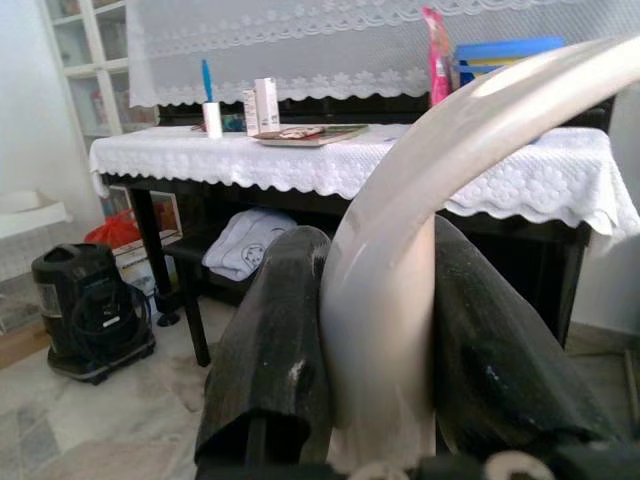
| estimated depth of the spot at column 84, row 277 | 1200 millimeters. |
| camera depth of the spot at column 329, row 357 | 69 millimeters. |
| straight-line distance the spot at column 221, row 177 to the dustpan handle seen at column 400, row 299 | 1002 millimeters. |
| nearer of the spot at column 251, row 119 and the dustpan handle seen at column 400, row 299 | The dustpan handle seen at column 400, row 299. |
| measured depth of the spot at column 131, row 27 | 1367 millimeters. |
| camera proximity the spot at column 577, row 142 vs the spot at column 385, row 86 | The spot at column 577, row 142. |
| depth to the spot at column 221, row 177 | 1018 millimeters. |
| straight-line distance the spot at column 329, row 357 to the spot at column 577, row 142 | 792 millimeters. |
